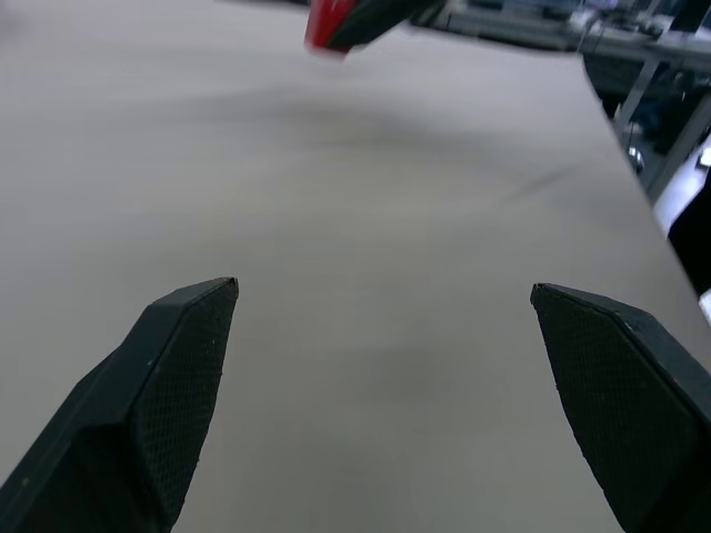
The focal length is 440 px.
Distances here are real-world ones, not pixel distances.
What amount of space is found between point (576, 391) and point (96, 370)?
8.4 centimetres

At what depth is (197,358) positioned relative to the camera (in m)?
0.08

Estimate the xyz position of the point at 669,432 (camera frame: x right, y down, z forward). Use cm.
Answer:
(4.4, 2.3, 6.1)

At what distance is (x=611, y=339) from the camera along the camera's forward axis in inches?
2.87

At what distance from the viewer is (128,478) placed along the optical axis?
6.1 centimetres

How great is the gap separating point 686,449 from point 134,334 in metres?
0.08

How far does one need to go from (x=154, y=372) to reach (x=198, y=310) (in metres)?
0.02

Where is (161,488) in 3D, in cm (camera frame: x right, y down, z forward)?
(-2.8, 3.2, 6.4)

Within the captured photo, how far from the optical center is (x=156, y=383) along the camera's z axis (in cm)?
6.2

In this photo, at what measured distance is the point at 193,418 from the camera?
0.07 metres

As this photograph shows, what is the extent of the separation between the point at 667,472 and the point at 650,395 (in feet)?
0.04

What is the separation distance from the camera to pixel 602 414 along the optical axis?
75 millimetres

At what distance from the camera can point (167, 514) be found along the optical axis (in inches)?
2.58

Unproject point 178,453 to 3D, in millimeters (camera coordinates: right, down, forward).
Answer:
(-28, 30, 69)

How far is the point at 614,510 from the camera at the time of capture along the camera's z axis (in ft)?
0.24

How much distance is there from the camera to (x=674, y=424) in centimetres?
6.0

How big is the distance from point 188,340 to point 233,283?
0.104 ft
